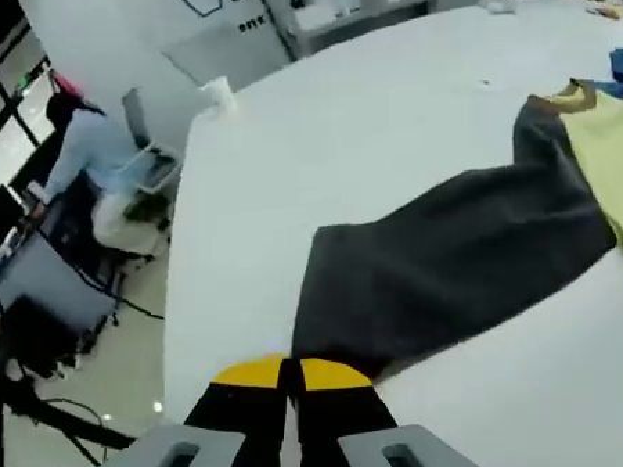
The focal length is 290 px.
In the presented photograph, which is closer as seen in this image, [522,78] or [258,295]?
[258,295]

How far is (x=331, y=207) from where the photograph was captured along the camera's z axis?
0.273 m

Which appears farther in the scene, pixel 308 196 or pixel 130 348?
pixel 130 348

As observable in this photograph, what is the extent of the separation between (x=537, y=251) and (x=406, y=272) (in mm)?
95

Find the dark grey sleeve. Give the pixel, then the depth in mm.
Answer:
(450, 270), 175 mm

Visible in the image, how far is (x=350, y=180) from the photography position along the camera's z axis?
288 mm

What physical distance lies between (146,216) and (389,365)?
179.0 cm

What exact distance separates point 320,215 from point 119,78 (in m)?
2.354

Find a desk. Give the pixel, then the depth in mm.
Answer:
[62, 287], 1323 mm

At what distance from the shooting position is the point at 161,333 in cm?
133.6

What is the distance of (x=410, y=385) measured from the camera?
0.146m

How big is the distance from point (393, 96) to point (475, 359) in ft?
1.195

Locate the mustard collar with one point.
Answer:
[568, 97]

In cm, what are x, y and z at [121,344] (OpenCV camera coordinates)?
(-110.1, 66.5, 137.6)

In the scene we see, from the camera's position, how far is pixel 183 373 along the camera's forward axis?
8.09 inches

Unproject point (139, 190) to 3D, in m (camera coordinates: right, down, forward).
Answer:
(-0.989, -0.244, 1.476)

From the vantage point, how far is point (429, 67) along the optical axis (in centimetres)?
41.9

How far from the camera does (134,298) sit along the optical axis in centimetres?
160.1

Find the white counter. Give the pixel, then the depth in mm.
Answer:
[395,115], 344 mm

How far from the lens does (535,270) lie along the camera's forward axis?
147mm

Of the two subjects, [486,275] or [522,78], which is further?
[522,78]
